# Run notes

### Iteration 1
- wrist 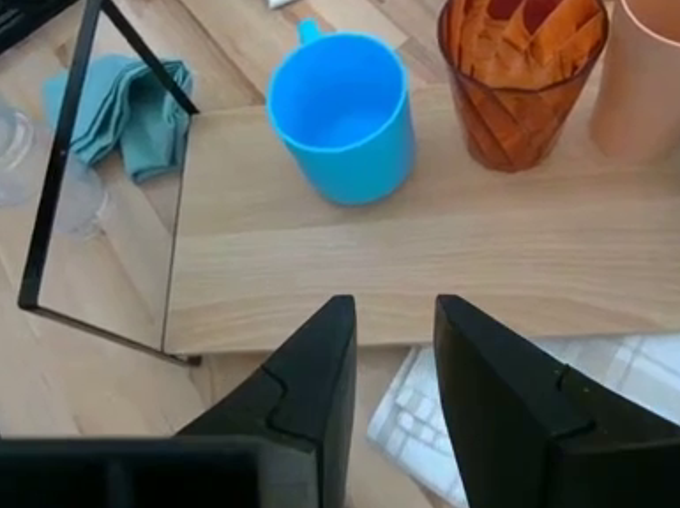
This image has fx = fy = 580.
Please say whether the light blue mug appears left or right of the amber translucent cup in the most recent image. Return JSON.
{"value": "left"}

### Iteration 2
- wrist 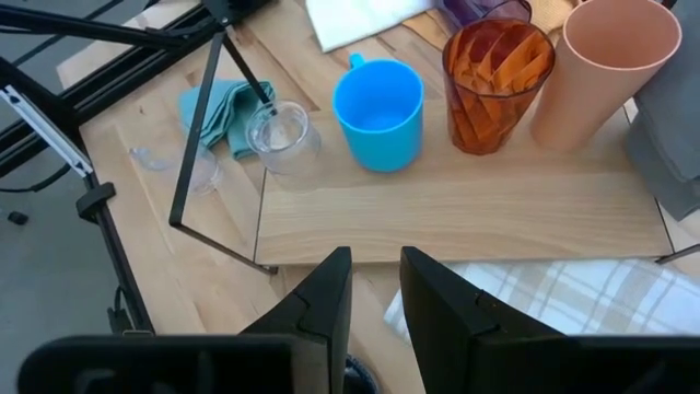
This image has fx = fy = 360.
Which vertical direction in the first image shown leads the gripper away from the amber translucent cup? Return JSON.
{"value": "down"}
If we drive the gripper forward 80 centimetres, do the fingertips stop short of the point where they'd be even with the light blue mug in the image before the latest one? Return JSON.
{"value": false}
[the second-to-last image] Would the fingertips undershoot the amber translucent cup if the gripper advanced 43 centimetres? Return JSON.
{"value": false}
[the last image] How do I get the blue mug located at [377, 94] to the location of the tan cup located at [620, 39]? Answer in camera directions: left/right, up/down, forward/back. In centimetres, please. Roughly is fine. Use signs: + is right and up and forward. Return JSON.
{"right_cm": 20, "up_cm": 2, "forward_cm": -9}
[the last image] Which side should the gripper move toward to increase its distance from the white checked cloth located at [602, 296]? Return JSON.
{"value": "left"}
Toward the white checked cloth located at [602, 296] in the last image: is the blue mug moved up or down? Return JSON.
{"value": "down"}
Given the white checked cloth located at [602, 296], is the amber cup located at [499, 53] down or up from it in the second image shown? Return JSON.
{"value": "up"}
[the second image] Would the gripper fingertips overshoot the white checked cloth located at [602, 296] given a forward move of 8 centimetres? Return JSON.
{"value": false}
